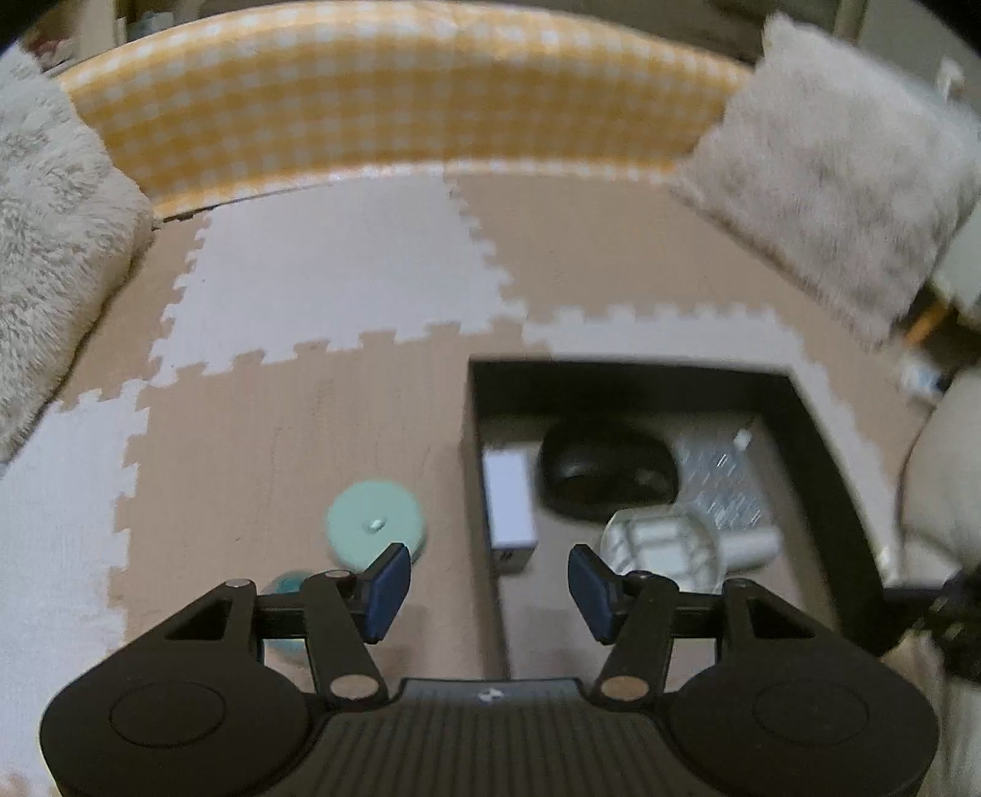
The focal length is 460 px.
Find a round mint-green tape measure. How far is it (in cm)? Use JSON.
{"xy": [373, 515], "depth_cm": 21.7}
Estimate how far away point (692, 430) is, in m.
0.27
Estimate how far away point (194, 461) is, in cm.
23.5
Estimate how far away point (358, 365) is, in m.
0.29
